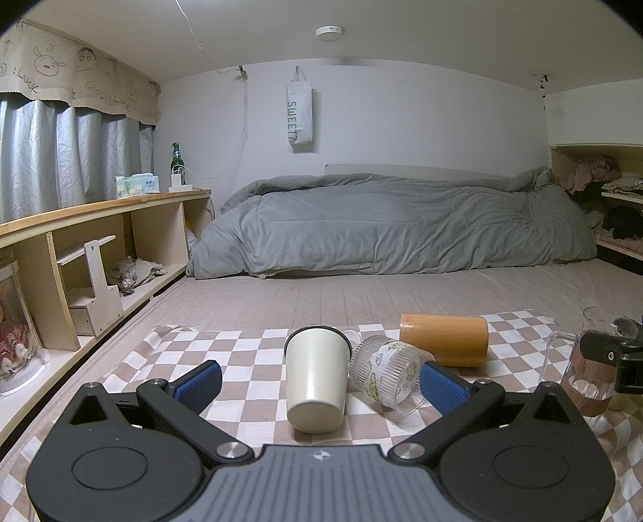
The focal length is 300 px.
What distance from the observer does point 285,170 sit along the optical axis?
4.382 ft

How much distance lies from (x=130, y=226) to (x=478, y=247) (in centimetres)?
142.4

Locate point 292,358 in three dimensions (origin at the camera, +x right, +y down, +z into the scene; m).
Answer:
(-0.032, 0.074, 0.331)

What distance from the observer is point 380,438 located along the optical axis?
11.03 inches

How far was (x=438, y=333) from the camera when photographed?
366 millimetres

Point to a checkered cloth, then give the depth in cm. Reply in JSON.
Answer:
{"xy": [257, 361], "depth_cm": 42.3}

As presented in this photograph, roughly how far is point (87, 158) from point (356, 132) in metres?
1.176

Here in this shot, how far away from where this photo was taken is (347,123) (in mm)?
1258

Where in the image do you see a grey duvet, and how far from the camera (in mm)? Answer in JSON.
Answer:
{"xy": [394, 229], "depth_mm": 1075}

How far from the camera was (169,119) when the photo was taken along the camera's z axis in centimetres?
120.7

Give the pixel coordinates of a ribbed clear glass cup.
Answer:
(388, 372)

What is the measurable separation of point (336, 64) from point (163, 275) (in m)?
1.230

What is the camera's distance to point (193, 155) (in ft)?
4.210

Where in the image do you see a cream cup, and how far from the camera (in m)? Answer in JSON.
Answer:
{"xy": [316, 382], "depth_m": 0.294}

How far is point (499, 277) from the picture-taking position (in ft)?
3.139

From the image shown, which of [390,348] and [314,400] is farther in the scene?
[390,348]

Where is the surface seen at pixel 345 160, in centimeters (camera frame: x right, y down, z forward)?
(11.8, -62.8, 132.5)

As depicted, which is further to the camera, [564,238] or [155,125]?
[155,125]

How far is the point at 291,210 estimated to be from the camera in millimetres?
1099

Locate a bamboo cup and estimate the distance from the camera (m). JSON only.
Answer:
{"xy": [444, 339], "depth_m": 0.362}

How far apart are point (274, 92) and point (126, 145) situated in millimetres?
728
